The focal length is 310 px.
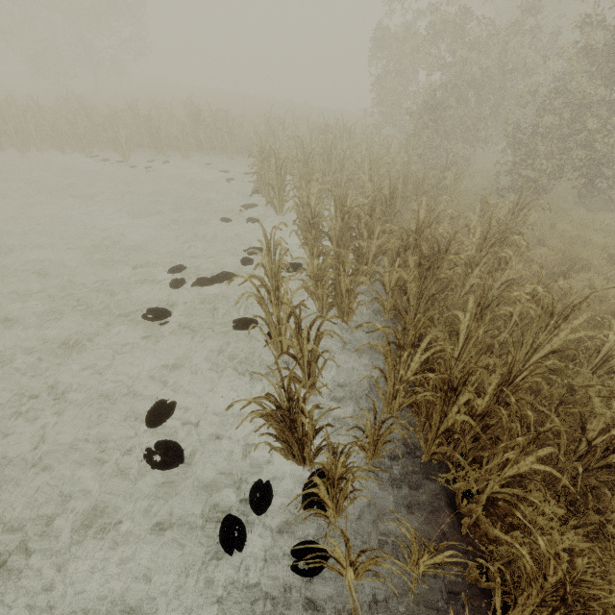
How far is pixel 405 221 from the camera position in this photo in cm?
895

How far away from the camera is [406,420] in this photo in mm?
4367

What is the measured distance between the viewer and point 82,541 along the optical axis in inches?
135

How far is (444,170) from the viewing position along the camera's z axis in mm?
9445

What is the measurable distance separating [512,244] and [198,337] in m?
6.88

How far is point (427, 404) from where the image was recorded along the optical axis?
3.91 m

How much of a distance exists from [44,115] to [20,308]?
11294 mm

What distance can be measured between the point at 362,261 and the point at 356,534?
4.59 m

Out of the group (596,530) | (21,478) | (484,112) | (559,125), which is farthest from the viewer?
(484,112)

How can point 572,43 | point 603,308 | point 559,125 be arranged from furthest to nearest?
point 559,125, point 572,43, point 603,308

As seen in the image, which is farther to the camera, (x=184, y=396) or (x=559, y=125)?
(x=559, y=125)

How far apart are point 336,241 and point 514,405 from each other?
4.47 m

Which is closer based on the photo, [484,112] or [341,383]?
[341,383]

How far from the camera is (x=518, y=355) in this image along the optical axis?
4.46m

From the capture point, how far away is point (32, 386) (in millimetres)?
4914

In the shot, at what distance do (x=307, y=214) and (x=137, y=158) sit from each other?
11215 millimetres

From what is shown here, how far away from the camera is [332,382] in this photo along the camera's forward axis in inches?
194

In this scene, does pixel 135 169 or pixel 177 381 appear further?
pixel 135 169

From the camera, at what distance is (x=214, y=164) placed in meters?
13.6

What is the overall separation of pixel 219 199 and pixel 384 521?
1044 cm

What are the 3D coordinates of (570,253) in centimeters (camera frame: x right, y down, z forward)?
(613, -127, 718)

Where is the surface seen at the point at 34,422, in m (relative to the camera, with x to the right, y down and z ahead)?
(-3.97, 1.67, 4.47)

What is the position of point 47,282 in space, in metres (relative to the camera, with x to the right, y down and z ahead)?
(-5.89, -0.58, 6.97)
